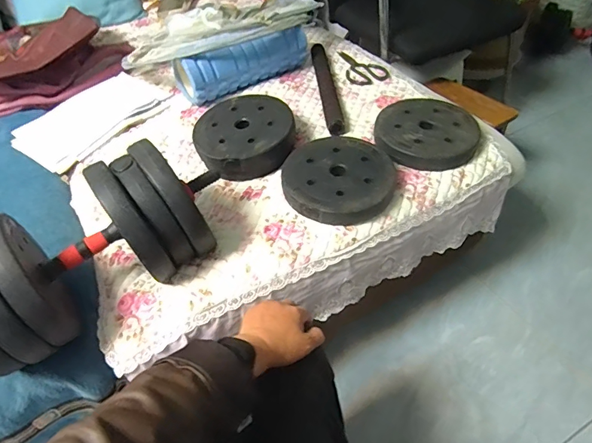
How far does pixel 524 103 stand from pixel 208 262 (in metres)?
1.669

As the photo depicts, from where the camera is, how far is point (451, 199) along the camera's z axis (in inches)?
32.54

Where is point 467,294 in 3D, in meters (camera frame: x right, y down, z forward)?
(0.455, 0.193, 1.108)

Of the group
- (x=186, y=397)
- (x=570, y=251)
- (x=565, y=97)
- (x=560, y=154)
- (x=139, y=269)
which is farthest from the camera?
(x=565, y=97)

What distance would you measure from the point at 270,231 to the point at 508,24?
3.687 ft

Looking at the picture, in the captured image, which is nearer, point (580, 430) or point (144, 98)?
point (580, 430)

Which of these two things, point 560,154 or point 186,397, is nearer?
point 186,397

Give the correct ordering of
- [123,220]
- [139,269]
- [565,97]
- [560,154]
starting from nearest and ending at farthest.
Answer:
[123,220] → [139,269] → [560,154] → [565,97]

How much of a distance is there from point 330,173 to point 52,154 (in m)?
0.648

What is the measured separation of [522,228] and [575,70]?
120.7 centimetres

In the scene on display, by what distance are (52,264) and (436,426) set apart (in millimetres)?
803

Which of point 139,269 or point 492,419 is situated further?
point 492,419

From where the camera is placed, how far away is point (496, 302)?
1094 millimetres

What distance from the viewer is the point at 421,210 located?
2.627ft

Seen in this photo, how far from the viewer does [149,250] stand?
622 millimetres

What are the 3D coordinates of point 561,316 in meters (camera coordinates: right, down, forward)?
(0.668, 0.240, 1.051)

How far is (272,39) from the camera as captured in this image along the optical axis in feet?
3.410

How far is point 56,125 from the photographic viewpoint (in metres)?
1.027

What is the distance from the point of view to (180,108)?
41.37 inches

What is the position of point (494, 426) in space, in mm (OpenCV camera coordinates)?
(419, 432, 879)

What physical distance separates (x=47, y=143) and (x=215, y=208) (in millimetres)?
489

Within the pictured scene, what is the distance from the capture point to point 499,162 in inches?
34.69

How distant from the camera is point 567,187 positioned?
1408 millimetres
